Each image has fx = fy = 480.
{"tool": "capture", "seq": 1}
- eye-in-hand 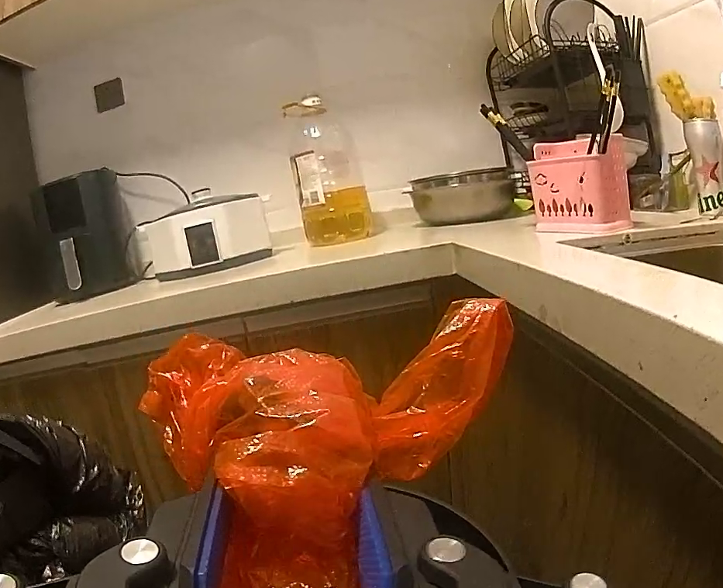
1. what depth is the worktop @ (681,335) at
roughly 20.7 centimeters
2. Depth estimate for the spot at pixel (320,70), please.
roughly 117.3 centimeters
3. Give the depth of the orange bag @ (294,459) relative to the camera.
roughly 9.5 centimeters
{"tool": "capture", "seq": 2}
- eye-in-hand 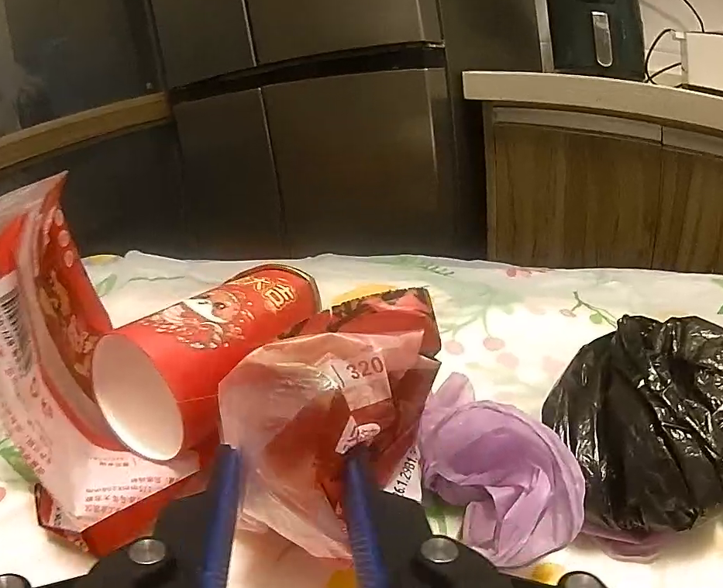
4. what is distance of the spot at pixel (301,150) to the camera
roughly 87.7 centimeters
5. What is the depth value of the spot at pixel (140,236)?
roughly 114.9 centimeters
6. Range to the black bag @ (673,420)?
roughly 12.7 centimeters
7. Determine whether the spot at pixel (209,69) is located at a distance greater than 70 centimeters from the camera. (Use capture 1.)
yes
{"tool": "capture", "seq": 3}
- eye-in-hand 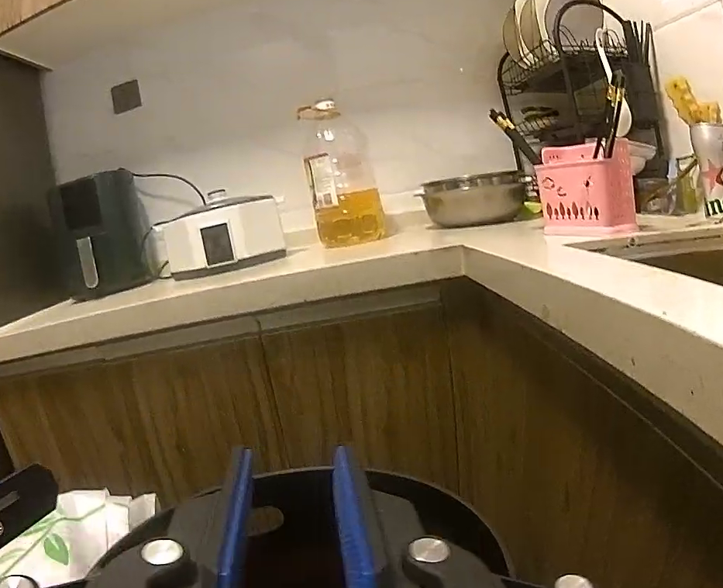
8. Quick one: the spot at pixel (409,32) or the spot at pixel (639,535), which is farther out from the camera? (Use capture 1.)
the spot at pixel (409,32)
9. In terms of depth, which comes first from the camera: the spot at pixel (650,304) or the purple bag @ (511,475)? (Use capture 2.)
the purple bag @ (511,475)
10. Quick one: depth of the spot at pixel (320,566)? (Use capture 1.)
roughly 9.6 centimeters
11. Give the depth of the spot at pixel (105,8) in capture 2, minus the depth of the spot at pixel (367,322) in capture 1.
20.1 centimeters
